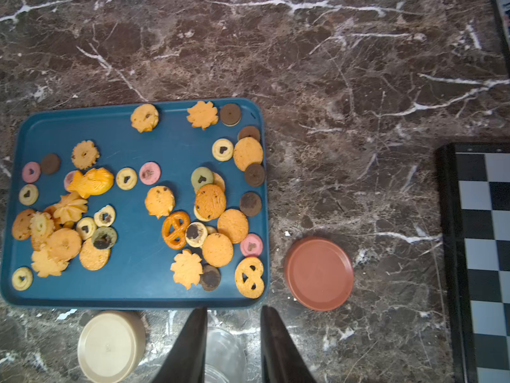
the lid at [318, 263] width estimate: 8.1 centimeters.
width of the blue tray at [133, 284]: 39.0 centimeters.
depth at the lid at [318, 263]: 26.9 centimeters.
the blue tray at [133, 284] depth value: 30.0 centimeters.
